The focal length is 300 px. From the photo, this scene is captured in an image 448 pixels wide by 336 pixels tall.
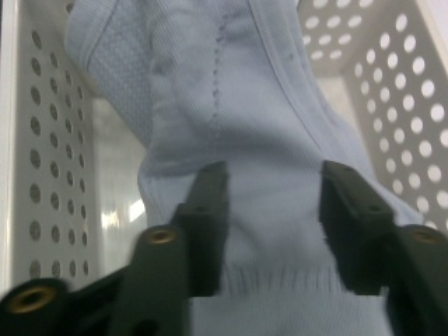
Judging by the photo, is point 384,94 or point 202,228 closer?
point 202,228

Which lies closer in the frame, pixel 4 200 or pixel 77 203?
pixel 4 200

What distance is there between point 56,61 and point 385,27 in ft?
0.632

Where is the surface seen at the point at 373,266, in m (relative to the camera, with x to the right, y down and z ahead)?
(0.037, 0.024, 0.072)

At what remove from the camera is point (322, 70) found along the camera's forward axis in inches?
9.17

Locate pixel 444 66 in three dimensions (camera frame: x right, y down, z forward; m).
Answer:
(0.114, -0.052, 0.148)

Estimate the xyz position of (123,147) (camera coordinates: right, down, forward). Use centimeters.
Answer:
(-6.6, -1.3, 20.7)

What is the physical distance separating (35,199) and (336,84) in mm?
213

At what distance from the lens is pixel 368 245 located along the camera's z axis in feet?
0.231

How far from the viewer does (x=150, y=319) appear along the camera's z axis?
0.050 meters

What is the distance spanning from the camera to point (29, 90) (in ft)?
0.443

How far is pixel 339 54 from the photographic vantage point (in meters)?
0.217

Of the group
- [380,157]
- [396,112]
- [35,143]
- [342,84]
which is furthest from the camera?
[342,84]

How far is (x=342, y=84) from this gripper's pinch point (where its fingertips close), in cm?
16.2

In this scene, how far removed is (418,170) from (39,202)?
0.196m

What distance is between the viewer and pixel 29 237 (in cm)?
11.7

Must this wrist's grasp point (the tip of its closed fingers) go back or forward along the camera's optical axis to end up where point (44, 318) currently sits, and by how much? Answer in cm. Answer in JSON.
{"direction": "back", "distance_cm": 5.9}

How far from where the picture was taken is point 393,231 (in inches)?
2.69

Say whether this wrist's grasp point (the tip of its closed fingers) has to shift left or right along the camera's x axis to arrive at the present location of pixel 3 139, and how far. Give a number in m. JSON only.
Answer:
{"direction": "left", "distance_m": 0.099}

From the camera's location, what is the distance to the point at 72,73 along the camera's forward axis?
0.604 feet

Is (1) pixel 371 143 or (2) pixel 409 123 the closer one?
(2) pixel 409 123

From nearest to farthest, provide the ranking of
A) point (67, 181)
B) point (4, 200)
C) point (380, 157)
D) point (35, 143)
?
point (4, 200) < point (35, 143) < point (67, 181) < point (380, 157)

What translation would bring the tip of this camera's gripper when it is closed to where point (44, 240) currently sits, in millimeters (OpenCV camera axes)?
(-90, 22, 15)

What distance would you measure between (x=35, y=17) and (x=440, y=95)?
0.205 m

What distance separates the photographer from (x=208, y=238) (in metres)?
0.075

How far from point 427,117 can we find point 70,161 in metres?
0.196

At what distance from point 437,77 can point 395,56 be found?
0.114 feet
